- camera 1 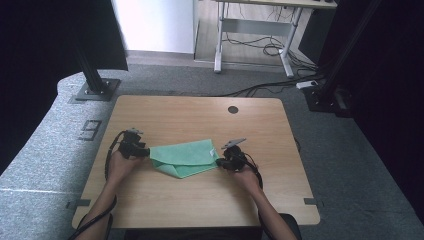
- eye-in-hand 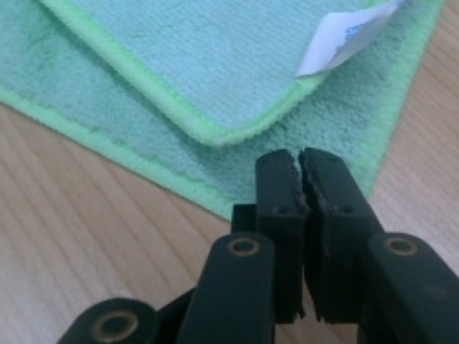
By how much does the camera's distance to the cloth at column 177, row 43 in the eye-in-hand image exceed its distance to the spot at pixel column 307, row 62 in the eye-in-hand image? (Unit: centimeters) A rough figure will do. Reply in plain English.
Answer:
The distance from the camera to the cloth at column 177, row 43 in the eye-in-hand image exceeds that to the spot at pixel column 307, row 62 in the eye-in-hand image by 2 cm.
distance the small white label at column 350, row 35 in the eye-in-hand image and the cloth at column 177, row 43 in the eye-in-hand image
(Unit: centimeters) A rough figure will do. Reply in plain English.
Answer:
The distance separating the small white label at column 350, row 35 in the eye-in-hand image and the cloth at column 177, row 43 in the eye-in-hand image is roughly 6 cm.
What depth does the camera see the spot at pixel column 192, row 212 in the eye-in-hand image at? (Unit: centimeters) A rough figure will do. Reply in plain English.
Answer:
The distance between the lens and the spot at pixel column 192, row 212 in the eye-in-hand image is 11 cm.
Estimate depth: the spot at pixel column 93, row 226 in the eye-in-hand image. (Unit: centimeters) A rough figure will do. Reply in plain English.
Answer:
Measured from the camera, the spot at pixel column 93, row 226 in the eye-in-hand image is 12 cm away.
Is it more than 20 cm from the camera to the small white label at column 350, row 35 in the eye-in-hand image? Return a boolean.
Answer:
false
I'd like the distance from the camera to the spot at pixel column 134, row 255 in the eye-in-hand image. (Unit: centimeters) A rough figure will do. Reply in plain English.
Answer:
In camera coordinates, the spot at pixel column 134, row 255 in the eye-in-hand image has a depth of 12 cm.
